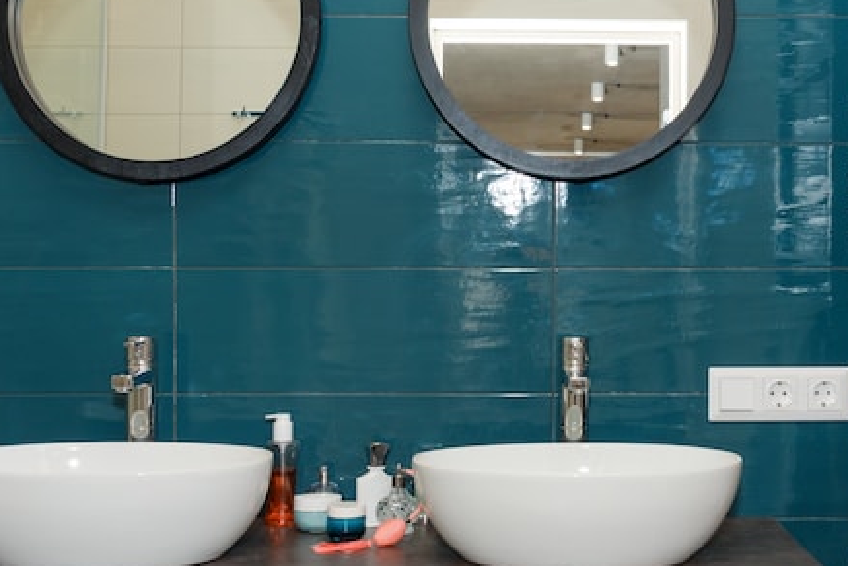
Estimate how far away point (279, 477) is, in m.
1.93
